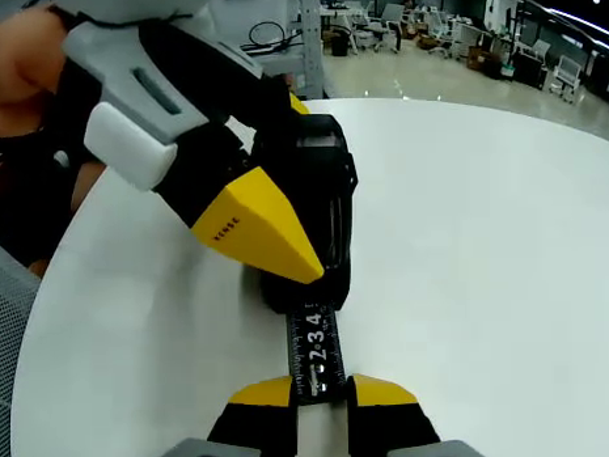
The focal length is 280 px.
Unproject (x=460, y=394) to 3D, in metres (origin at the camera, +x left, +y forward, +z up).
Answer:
(-0.078, 0.106, -0.084)

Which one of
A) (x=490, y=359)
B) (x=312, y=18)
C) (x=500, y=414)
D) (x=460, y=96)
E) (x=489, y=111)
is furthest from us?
(x=460, y=96)

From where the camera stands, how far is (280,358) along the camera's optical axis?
0.434 ft

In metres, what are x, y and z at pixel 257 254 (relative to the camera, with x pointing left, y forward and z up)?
(0.017, 0.096, -0.009)

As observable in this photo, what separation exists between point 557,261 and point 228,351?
245 mm

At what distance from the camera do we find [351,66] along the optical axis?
3007 millimetres

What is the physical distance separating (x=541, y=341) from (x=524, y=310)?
24 mm

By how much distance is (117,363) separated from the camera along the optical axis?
0.431 ft

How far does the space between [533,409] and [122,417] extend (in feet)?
0.78

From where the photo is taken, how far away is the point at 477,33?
9.421ft

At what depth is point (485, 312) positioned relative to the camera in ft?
0.44

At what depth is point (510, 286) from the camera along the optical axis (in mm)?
143

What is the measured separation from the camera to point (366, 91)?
238.3cm

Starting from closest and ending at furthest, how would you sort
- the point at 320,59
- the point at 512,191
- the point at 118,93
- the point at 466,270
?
the point at 118,93
the point at 466,270
the point at 512,191
the point at 320,59

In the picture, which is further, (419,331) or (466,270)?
(466,270)

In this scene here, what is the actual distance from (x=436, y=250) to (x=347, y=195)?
94mm

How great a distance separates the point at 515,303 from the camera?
0.441ft

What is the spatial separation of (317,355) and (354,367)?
0.03 meters

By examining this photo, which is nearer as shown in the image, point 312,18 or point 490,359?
point 490,359

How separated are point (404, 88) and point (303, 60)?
87.44 inches

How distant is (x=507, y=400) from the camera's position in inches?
3.79

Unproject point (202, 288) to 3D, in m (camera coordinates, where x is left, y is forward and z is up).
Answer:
(0.066, 0.166, -0.037)

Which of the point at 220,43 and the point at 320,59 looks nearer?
the point at 220,43
